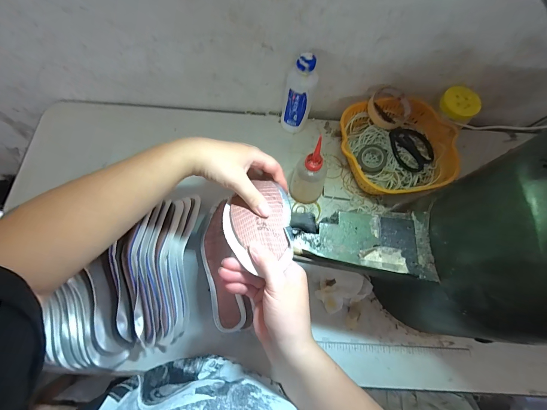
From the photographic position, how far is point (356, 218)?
1.180 ft

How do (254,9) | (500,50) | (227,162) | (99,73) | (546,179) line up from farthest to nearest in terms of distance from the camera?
1. (99,73)
2. (500,50)
3. (254,9)
4. (227,162)
5. (546,179)

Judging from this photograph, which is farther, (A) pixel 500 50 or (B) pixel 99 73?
(B) pixel 99 73

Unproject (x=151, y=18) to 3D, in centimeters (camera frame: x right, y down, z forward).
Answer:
(-19.2, -29.3, 42.0)

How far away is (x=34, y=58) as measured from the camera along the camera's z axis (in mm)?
484

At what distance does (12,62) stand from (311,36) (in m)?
0.553

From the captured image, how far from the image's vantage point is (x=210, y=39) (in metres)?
0.457

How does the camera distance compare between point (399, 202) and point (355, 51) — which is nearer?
point (355, 51)

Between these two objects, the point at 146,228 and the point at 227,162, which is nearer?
the point at 227,162

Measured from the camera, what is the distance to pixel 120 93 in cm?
56.8

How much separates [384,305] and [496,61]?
18.58 inches

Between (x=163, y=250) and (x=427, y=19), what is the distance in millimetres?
561

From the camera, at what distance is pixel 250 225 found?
13.25 inches

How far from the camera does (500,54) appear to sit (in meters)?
0.474

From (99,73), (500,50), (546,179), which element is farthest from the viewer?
(99,73)

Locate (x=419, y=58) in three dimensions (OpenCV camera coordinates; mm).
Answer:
(260, -263, 496)

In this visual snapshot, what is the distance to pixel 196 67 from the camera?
50.2 cm

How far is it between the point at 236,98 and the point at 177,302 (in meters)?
0.415

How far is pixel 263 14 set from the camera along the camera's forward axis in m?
0.415

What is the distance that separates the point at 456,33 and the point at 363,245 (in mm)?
394

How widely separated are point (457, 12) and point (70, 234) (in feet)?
1.946

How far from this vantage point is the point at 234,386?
28.4 cm

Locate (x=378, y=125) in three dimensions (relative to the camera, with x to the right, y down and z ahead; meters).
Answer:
(0.206, -0.158, 0.544)
